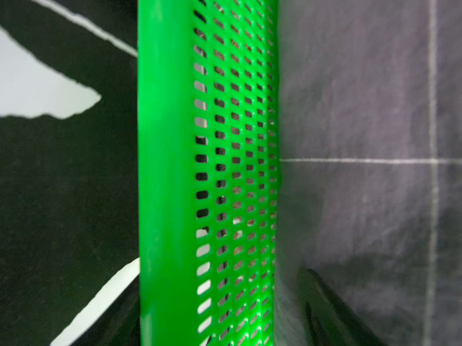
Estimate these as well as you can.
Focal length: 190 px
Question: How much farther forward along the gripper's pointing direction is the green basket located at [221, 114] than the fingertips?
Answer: 1.4 cm

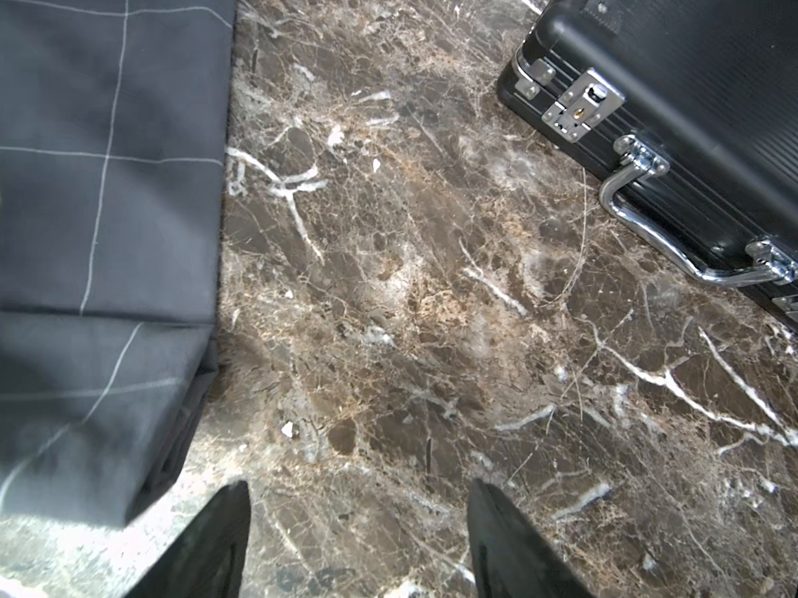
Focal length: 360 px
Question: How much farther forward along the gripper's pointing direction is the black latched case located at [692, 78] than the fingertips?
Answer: 17.5 cm

